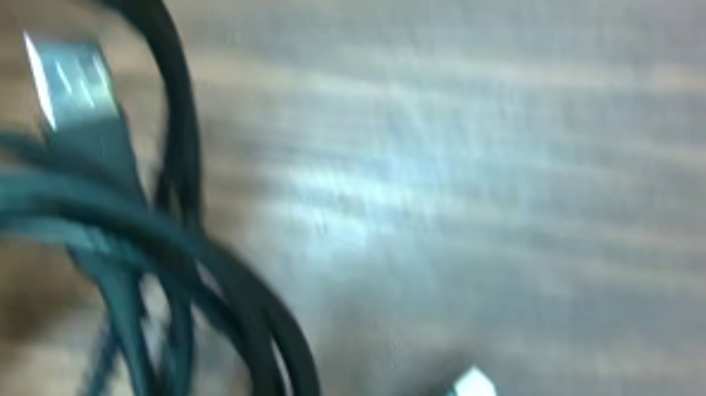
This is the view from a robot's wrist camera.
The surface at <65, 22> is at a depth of 0.204m.
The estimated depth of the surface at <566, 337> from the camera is 0.192m.
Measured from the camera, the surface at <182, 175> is 0.194m away.
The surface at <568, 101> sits 0.200m from the camera.
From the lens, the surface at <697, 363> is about 0.191m away.
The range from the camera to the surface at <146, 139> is 0.199m.
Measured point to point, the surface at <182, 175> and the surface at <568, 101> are 0.096m apart.
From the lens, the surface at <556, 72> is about 0.201m away.
